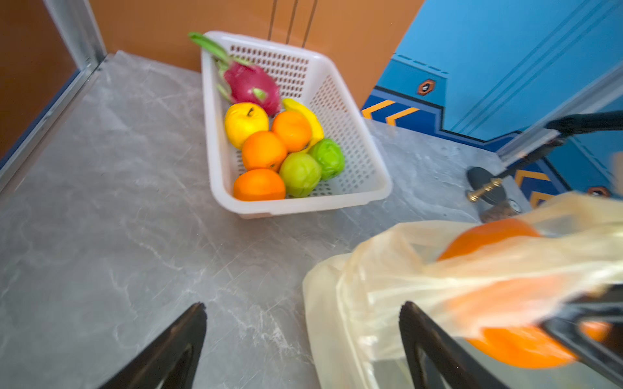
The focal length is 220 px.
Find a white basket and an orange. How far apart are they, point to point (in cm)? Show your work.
White basket: at (308, 77), depth ≈ 49.6 cm
Orange: at (290, 127), depth ≈ 40.0 cm
Difference in the image plane ≈ 13.7 cm
Depth difference = 49.6 − 40.0 = 9.6 cm
Straight-line distance = √(difference in the image plane² + depth difference²) = √(13.7² + 9.6²) = 16.7 cm
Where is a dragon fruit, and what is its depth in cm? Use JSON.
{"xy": [251, 87], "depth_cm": 38.4}
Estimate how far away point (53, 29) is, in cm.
36.6
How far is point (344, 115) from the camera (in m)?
0.43
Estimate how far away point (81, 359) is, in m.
0.22
